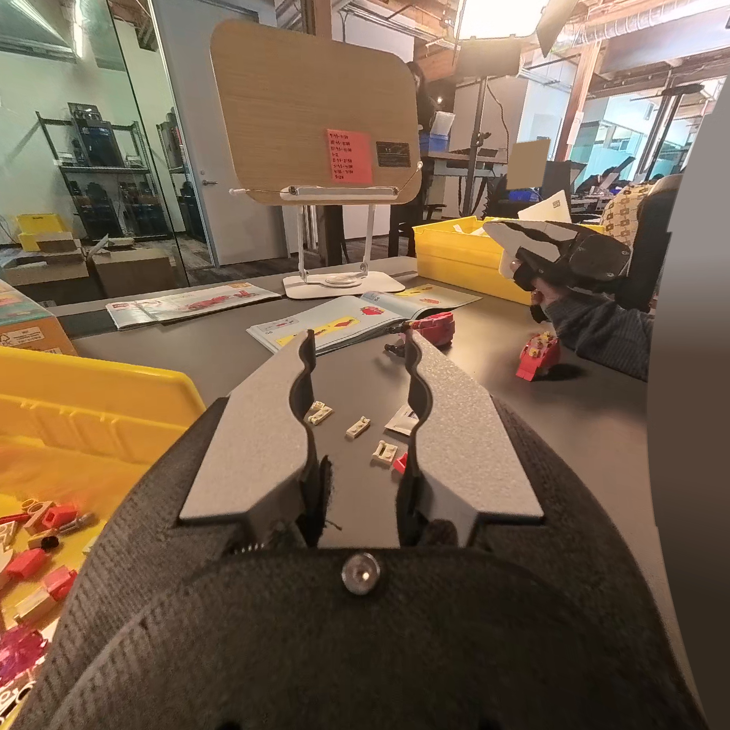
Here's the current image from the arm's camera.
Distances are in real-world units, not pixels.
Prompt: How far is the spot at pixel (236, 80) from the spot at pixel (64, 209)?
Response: 668.5 centimeters

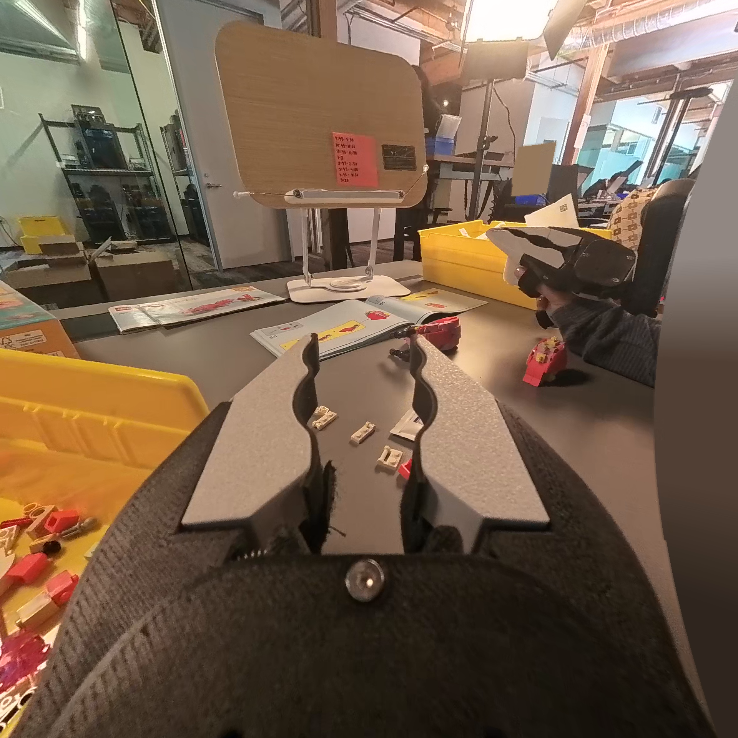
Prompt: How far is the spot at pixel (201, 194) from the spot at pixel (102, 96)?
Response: 254.6 centimeters

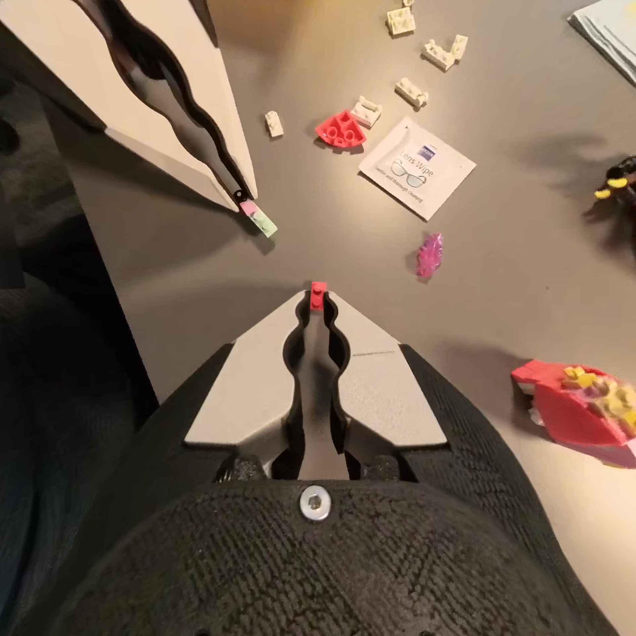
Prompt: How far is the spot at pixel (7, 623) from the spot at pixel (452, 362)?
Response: 27.5 centimeters

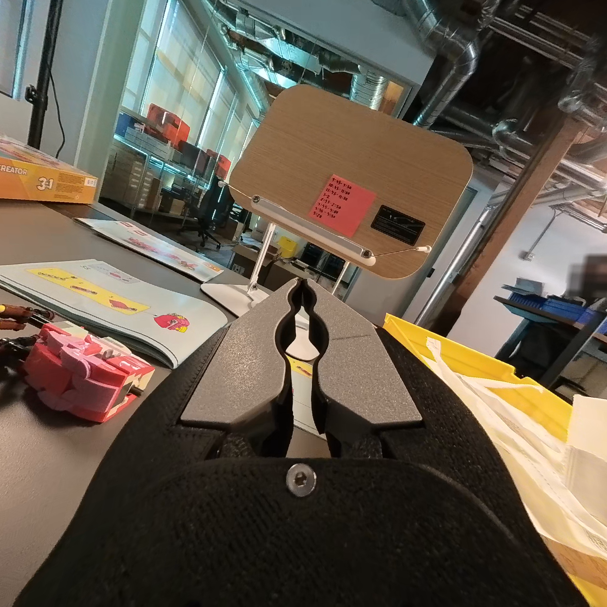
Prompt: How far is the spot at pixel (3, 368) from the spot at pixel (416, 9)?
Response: 319.6 centimeters

